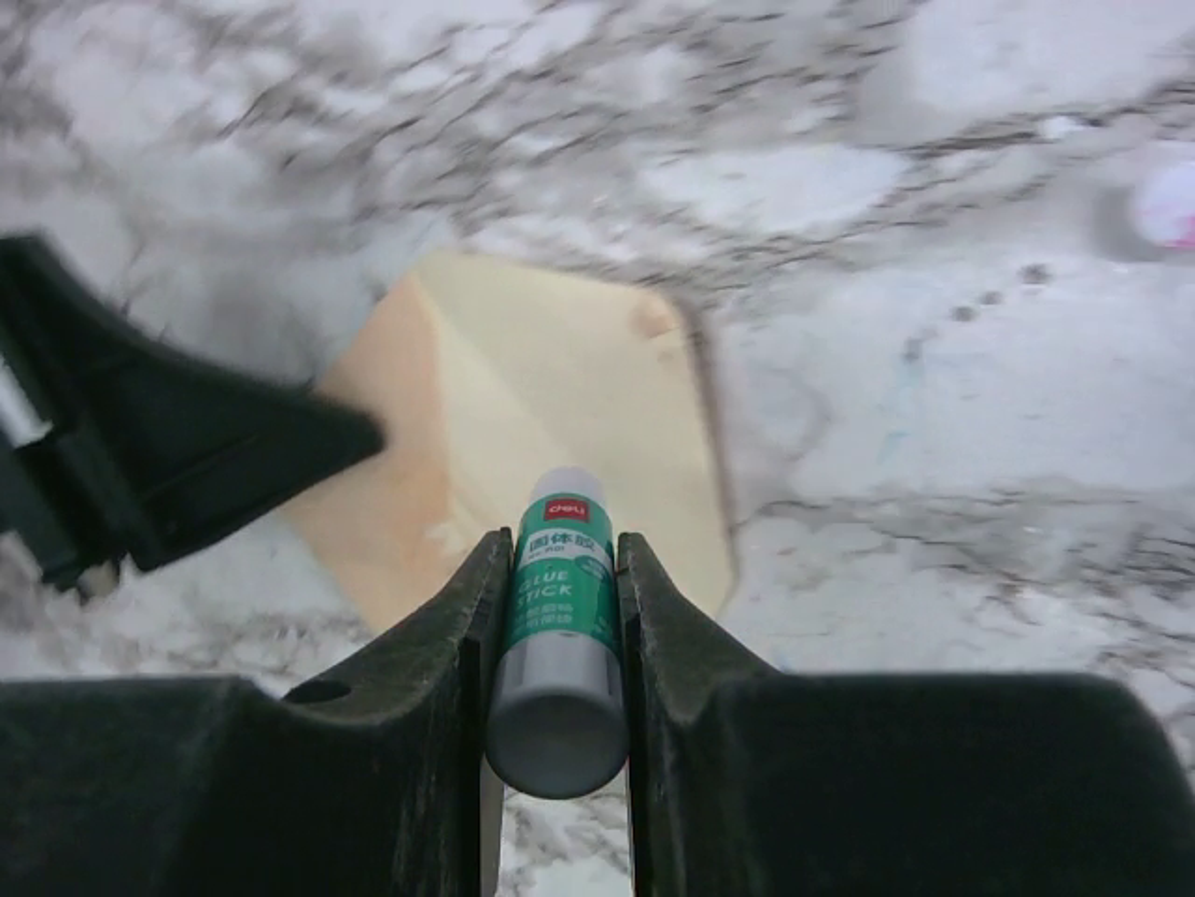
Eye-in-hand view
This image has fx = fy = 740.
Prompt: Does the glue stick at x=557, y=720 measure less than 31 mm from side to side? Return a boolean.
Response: True

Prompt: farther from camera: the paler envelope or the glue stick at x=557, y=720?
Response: The farther one is the paler envelope.

